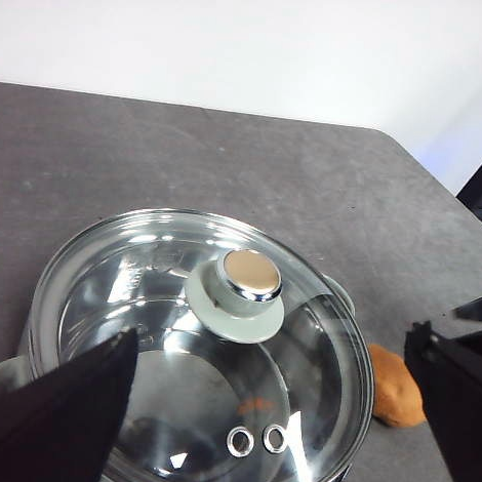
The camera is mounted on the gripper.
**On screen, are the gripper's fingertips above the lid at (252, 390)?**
Yes.

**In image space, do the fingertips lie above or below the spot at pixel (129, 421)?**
In the photo, the fingertips are above the spot at pixel (129, 421).

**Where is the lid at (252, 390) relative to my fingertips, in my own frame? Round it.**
1 inch left, 8 inches down, 9 inches forward.

